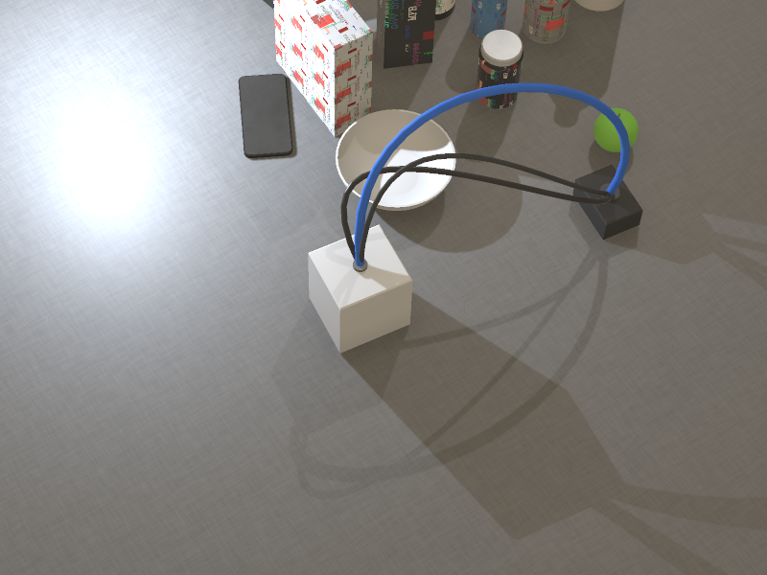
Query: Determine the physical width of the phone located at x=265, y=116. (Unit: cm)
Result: 7 cm.
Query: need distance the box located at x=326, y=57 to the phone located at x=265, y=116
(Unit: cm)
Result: 18 cm.
